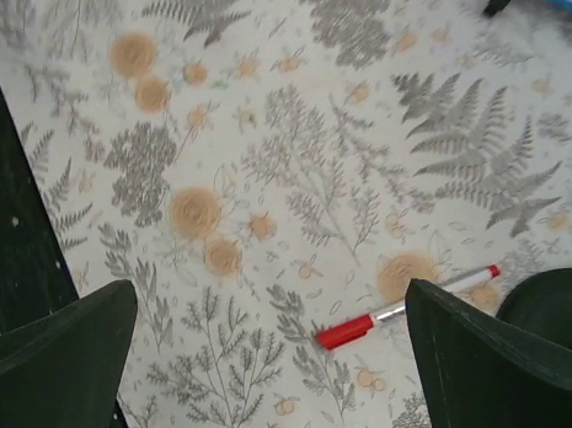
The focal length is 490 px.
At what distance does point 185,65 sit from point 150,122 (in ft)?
0.182

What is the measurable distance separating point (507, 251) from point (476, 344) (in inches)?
11.50

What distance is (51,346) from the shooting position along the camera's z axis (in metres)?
0.093

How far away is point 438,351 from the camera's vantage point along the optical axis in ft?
0.402

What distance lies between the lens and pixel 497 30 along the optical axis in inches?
15.57

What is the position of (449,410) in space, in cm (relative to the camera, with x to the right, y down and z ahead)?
(3.9, 4.7, 11.4)

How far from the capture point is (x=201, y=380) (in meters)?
0.355

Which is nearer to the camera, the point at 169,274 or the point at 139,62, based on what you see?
the point at 169,274

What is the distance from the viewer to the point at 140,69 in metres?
0.402

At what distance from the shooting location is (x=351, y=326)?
0.350 meters

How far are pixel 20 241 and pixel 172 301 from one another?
13.5 cm

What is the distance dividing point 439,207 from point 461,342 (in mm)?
277

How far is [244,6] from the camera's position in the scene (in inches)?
16.07

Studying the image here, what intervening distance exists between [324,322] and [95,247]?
7.38 inches

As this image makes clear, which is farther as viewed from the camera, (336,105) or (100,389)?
(336,105)

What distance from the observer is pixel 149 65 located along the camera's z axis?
0.402 m

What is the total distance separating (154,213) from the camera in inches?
14.93

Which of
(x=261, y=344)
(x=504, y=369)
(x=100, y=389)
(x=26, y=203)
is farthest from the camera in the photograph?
(x=26, y=203)

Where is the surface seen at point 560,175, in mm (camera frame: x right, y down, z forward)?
(209, -29, 372)

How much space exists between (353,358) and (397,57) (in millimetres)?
240

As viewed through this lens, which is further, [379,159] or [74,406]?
[379,159]

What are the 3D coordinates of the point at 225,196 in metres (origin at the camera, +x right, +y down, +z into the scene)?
(-0.047, -0.014, 0.379)

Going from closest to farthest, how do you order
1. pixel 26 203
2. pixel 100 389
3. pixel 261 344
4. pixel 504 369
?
pixel 504 369 → pixel 100 389 → pixel 261 344 → pixel 26 203
